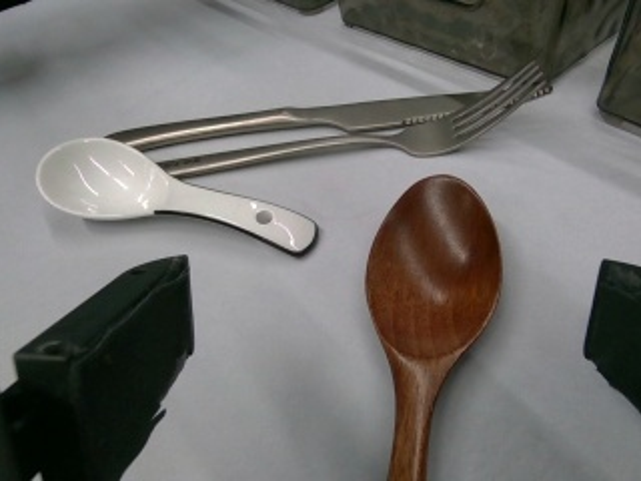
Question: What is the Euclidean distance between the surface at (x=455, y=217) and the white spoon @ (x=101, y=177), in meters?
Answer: The distance is about 0.156 m.

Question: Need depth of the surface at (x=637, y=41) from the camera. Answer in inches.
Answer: The surface at (x=637, y=41) sits about 5.9 in away.

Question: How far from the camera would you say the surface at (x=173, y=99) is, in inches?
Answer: It's about 10.4 in away.

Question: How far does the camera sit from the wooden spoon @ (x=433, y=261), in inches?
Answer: About 5.3 in.

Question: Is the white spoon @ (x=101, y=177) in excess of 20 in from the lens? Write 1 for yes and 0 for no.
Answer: 0

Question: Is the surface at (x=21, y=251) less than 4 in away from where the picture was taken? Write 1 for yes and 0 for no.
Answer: 0

